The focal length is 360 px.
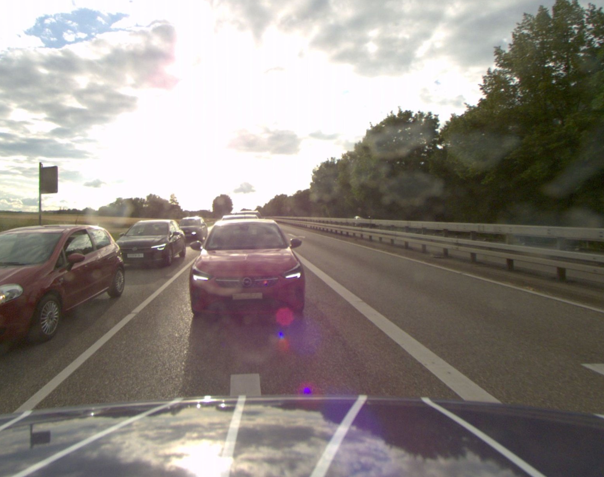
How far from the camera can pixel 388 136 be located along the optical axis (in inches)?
1701

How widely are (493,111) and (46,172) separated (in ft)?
87.1

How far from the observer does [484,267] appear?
10.7 metres

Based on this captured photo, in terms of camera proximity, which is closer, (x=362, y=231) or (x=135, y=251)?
(x=135, y=251)

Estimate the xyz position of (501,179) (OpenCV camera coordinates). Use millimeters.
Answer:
(13299, -4112, 27093)

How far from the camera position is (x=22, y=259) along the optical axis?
5.11 meters

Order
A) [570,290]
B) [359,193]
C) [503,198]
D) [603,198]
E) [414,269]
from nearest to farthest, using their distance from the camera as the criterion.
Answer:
[570,290], [414,269], [603,198], [503,198], [359,193]

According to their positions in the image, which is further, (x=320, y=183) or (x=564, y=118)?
(x=320, y=183)

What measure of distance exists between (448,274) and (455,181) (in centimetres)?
2370

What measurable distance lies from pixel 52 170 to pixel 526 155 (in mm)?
22745

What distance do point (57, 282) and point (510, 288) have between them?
816cm

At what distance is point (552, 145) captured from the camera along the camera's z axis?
67.8ft

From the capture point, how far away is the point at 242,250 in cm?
762

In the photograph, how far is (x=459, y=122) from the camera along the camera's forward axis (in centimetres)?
2537

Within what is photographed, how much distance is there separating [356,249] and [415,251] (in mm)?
2619

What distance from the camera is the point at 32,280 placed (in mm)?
4047

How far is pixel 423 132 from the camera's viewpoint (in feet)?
135

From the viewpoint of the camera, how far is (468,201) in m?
30.4

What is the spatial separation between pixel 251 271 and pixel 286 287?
21.5 inches

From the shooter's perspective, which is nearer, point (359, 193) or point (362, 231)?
point (362, 231)

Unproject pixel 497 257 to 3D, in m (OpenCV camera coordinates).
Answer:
(4.28, 0.41, 9.03)

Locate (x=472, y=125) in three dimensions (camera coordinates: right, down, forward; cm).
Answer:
(1002, -692, 2338)

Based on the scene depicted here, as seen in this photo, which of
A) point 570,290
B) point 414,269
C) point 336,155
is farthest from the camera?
point 336,155
